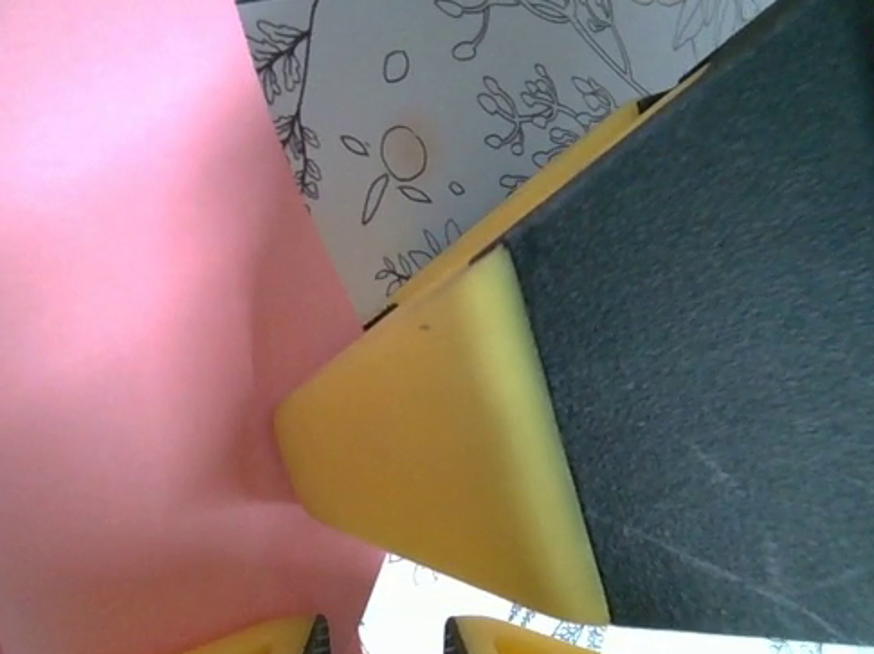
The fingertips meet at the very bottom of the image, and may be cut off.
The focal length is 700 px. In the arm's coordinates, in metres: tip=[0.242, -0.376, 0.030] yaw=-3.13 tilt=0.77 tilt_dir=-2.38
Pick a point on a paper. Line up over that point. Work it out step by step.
Paper: at (62, 316)
Where the gripper would land: (336, 625)
Gap right in the picture ≈ -0.038 m
Gap up in the picture ≈ 0.043 m
Picture right, in the arm's axes = (cos(yaw), sin(yaw)) = (cos(-3.13), sin(-3.13)) = (-1.000, -0.012)
Picture up, in the arm's axes = (-sin(yaw), cos(yaw)) = (0.012, -1.000)
Move = gap right * picture right + gap up * picture up = -0.038 * (-1.000, -0.012) + 0.043 * (0.012, -1.000) = (0.039, -0.043) m
Goal = tip + move = (0.242, -0.376) + (0.039, -0.043) = (0.281, -0.419) m
Distance to move = sqrt(0.039^2 + (-0.043)^2) = 0.058 m
Lined up already (within 0.02 m)? 0.058 >= 0.02, so no
